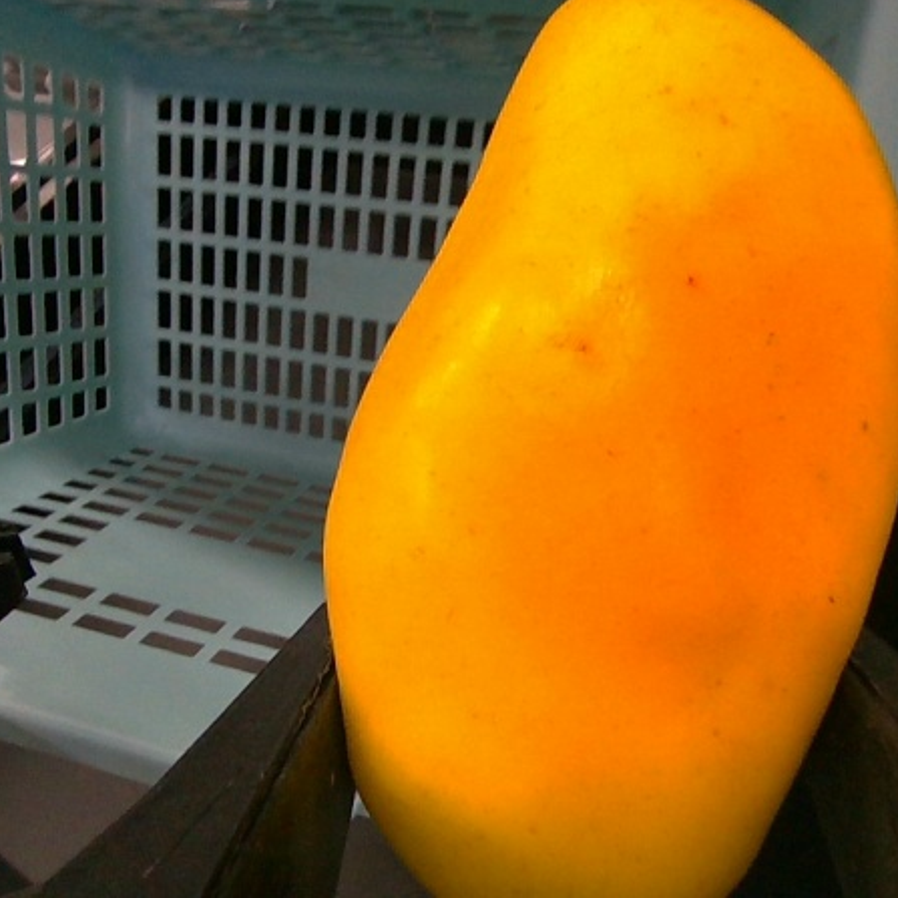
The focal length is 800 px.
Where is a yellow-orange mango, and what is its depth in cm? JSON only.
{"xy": [613, 507], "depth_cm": 6.6}
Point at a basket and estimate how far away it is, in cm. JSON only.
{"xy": [161, 169], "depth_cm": 41.5}
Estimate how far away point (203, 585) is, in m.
0.331
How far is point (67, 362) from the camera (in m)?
0.405
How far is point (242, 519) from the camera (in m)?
0.385
